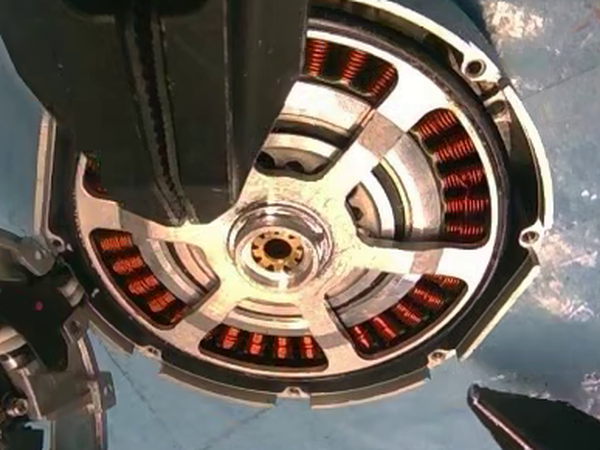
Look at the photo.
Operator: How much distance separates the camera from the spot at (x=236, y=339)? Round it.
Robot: Somewhere near 14 cm.
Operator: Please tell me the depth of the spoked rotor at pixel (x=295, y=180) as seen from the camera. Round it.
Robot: I'd say 11 cm.
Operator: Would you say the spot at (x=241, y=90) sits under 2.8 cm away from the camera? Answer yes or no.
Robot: No.
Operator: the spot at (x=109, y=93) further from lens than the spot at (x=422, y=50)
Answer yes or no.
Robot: No.
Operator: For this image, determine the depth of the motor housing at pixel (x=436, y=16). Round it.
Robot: About 10 cm.
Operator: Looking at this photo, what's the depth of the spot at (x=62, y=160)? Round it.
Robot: 11 cm.
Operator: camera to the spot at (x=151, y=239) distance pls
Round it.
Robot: About 12 cm from the camera.
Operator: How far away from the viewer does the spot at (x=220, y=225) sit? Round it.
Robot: Somewhere near 12 cm.
